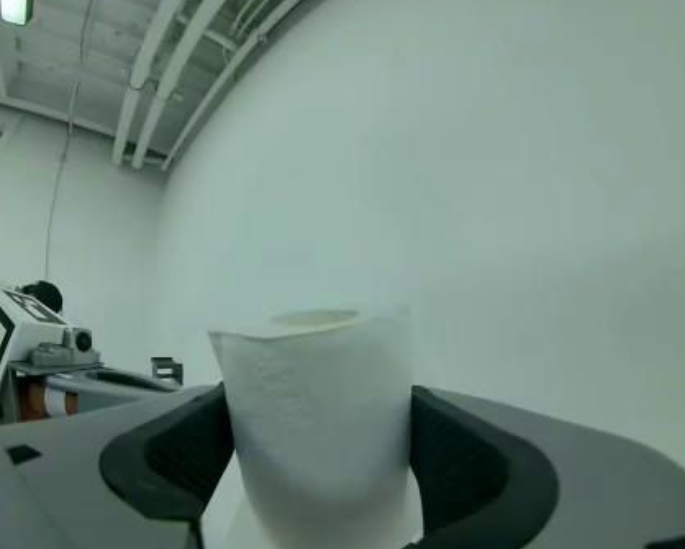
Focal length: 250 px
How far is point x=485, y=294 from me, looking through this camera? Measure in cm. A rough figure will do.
28 cm
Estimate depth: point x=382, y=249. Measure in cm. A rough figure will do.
39 cm
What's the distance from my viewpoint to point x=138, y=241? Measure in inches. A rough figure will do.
64 in
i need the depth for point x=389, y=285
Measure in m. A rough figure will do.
0.37 m
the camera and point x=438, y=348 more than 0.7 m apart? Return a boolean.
False
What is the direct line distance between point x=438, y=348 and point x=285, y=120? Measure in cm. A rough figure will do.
71 cm
